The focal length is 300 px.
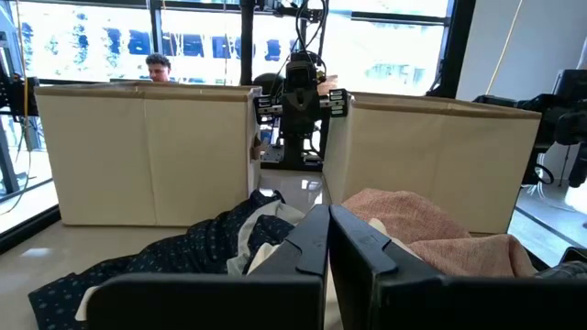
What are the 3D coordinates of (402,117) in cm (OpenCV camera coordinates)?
(15.1, -7.2, 42.3)

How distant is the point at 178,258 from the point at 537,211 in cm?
320.5

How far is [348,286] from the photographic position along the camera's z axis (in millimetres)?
78

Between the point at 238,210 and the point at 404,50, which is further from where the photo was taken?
the point at 404,50

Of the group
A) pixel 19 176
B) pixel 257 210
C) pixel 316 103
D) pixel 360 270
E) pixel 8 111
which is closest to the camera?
pixel 360 270

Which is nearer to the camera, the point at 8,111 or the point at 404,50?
the point at 8,111

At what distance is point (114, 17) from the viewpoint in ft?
9.40

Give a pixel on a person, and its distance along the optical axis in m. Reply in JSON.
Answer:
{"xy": [158, 67], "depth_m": 2.627}

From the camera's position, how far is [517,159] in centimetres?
44.5

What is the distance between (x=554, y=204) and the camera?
2.73 m

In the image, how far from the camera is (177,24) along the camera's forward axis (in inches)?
113.82

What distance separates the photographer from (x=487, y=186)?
46.2 centimetres

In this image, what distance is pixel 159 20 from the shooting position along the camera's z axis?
2.88 metres

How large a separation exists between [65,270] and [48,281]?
0.02 m

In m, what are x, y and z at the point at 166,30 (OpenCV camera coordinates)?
(-1.280, -1.356, 2.908)

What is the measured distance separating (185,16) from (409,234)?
323.7cm

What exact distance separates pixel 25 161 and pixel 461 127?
3495mm

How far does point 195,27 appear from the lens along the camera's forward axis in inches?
113.99
